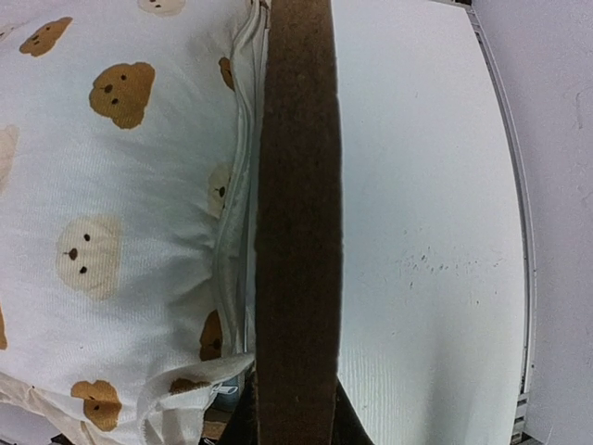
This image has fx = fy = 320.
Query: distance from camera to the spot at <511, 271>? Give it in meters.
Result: Its depth is about 0.335 m.
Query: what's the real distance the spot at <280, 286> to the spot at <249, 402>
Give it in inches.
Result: 1.5 in or so.
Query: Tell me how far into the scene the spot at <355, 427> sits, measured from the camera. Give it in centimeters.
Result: It's roughly 6.2 cm from the lens.
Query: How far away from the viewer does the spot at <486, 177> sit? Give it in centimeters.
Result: 35.2 cm.
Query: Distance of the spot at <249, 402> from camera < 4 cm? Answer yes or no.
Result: No.
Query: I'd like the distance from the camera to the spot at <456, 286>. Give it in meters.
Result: Roughly 0.332 m.
